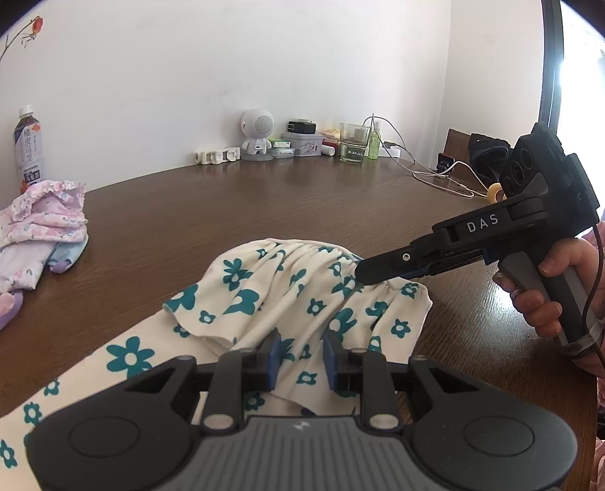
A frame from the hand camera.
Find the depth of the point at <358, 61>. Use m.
approximately 0.763 m
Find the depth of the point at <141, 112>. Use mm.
approximately 447 mm
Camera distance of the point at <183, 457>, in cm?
approximately 4.6 cm
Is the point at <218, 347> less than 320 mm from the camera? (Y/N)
Y
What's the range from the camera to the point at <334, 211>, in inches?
approximately 15.5 in
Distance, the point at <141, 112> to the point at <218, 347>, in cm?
approximately 56.4 cm
